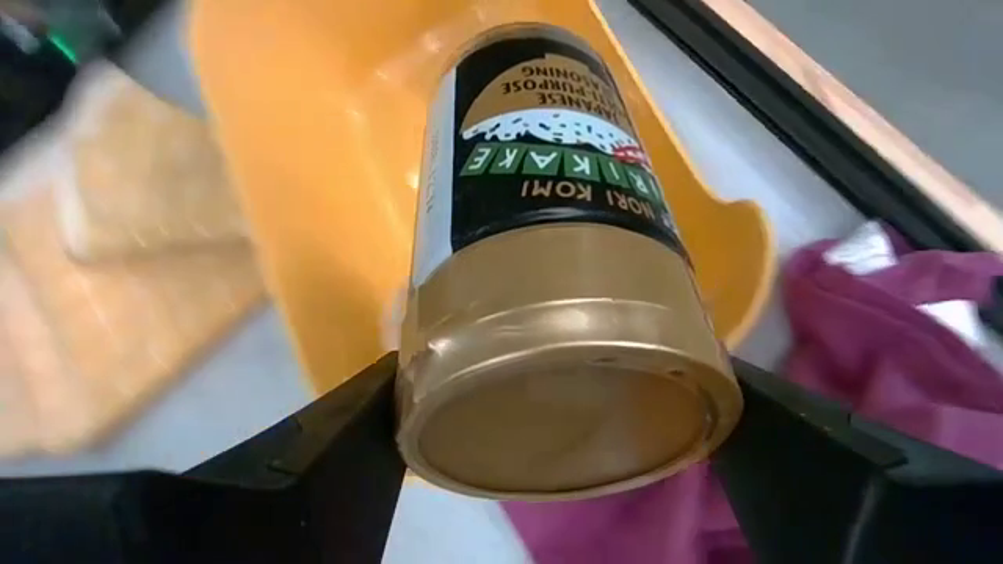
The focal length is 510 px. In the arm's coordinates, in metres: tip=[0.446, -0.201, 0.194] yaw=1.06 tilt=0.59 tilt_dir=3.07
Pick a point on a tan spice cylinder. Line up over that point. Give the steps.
Tan spice cylinder: at (547, 268)
Spot straight below the gripper: (558, 370)
Offset right in the picture ≈ 0.006 m (measured in the arm's xy plane; from this camera angle, the point appears left of the landing spot)
Offset up in the picture ≈ 0.015 m
Picture right, in the arm's axes = (cos(yaw), sin(yaw)) = (cos(1.06), sin(1.06)) = (0.489, 0.872)
Picture up, in the arm's axes = (-sin(yaw), cos(yaw)) = (-0.872, 0.489)
Move = offset right × picture right + offset up × picture up = 0.006 × (0.489, 0.872) + 0.015 × (-0.872, 0.489) = (-0.010, 0.013) m
New position = tip + move = (0.446, -0.201) + (-0.010, 0.013) = (0.436, -0.188) m
Length of the move = √((-0.010)² + 0.013²) = 0.016 m
Lined up before the move (within 0.02 m)? 0.016 < 0.02, so yes
